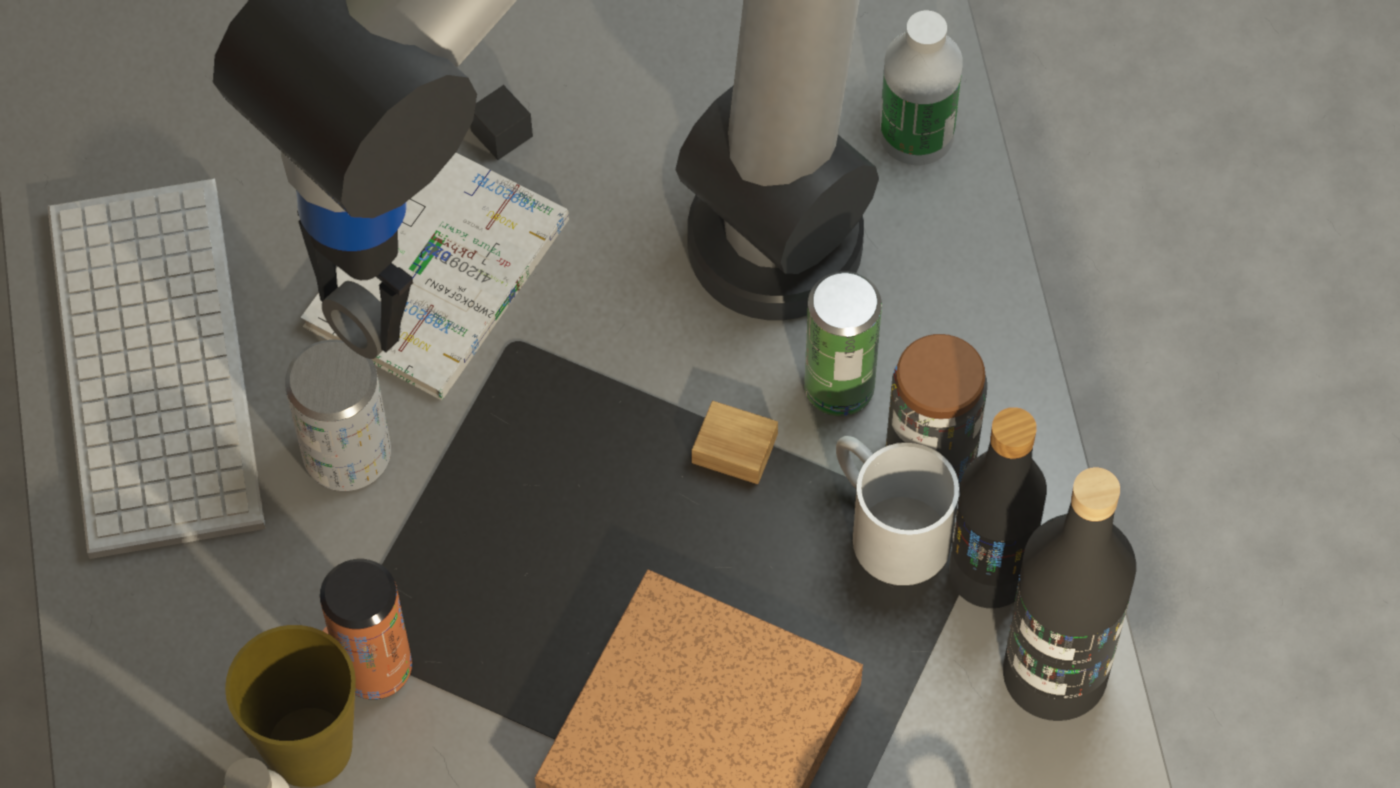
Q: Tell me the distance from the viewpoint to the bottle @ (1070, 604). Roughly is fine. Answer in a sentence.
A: From the viewpoint of this photo, the bottle @ (1070, 604) is 2.2 metres away.
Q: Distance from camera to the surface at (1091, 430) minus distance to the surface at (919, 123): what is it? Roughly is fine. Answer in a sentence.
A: The depth of the surface at (1091, 430) exceeds that of the surface at (919, 123) by 0.6 metres.
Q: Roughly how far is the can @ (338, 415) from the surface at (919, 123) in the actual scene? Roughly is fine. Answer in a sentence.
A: distance from the can @ (338, 415) to the surface at (919, 123) is roughly 0.5 metres
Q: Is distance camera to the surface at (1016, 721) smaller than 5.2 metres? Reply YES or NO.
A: YES
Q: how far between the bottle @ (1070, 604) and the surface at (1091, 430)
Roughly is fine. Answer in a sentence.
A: Measured point to point, the bottle @ (1070, 604) and the surface at (1091, 430) are 1.0 metres apart.
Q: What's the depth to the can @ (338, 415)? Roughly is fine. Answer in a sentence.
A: The z-distance from the camera to the can @ (338, 415) is 2.4 metres.
